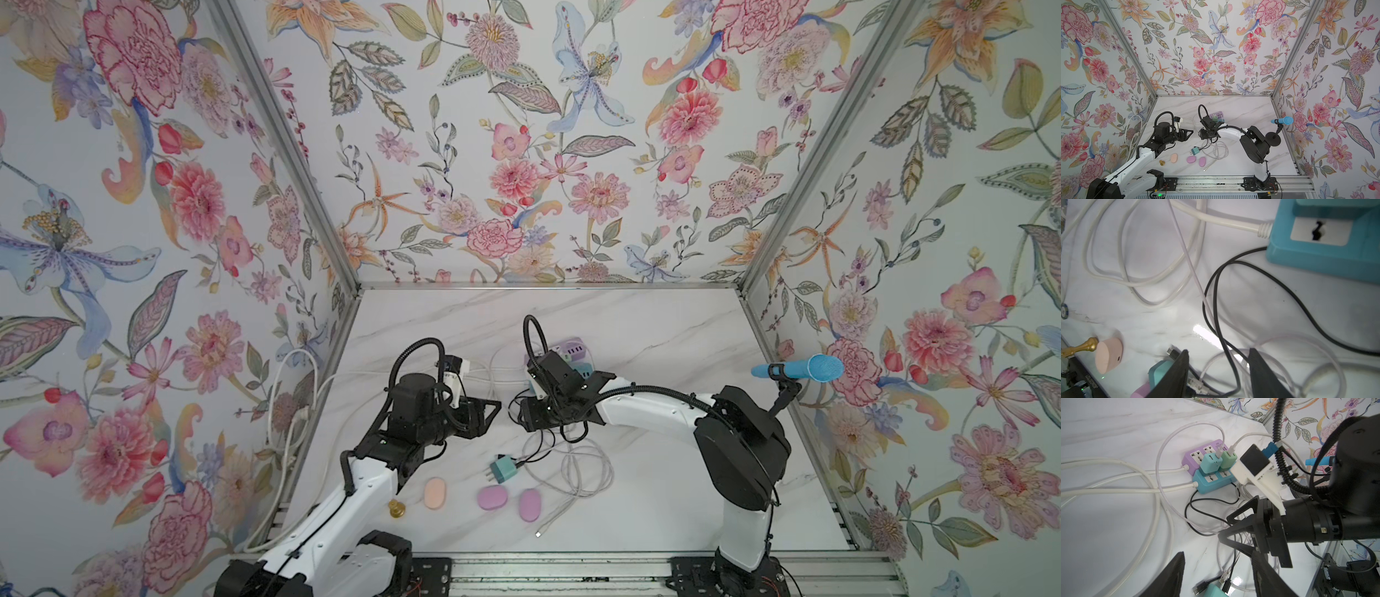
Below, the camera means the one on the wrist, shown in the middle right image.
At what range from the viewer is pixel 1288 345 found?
0.12 m

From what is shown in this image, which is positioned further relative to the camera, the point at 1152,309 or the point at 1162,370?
the point at 1152,309

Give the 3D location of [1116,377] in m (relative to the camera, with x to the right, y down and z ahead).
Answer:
(-0.206, 0.160, 0.229)

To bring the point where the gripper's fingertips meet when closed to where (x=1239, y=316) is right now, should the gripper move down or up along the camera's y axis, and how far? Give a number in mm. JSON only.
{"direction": "up", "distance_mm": 27}

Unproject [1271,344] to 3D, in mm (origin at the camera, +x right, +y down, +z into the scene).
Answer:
(61, 51, 123)

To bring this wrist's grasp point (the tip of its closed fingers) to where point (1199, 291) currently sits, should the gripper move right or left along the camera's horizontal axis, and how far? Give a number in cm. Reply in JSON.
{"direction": "left", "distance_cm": 2.5}

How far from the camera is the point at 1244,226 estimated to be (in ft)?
0.41

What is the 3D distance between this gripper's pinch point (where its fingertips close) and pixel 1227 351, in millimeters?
23

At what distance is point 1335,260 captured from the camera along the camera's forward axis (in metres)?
0.08

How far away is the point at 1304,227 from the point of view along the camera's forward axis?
82 millimetres

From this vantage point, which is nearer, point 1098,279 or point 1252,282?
point 1252,282

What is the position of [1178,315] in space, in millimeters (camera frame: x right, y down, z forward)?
(-57, 29, 167)

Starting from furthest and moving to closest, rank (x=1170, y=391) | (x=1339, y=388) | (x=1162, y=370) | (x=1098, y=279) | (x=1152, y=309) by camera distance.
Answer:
(x=1098, y=279)
(x=1152, y=309)
(x=1162, y=370)
(x=1339, y=388)
(x=1170, y=391)

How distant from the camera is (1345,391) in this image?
0.10 metres

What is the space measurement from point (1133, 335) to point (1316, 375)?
268 mm

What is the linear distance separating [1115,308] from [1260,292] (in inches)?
10.54

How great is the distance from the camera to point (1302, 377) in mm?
114

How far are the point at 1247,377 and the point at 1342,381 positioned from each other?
0.09m

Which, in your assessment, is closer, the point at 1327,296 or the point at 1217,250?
the point at 1327,296

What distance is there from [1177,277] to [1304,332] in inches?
6.51

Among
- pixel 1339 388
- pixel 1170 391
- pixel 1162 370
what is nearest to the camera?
pixel 1170 391

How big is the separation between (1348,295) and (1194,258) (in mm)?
163

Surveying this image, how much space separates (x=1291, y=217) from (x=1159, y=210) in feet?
0.59

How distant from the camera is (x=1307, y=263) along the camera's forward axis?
0.286 feet

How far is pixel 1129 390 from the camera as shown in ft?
0.71

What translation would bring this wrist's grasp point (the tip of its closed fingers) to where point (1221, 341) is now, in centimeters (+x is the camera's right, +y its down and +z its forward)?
(0.4, -0.5, 2.0)

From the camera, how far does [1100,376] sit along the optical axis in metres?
0.25
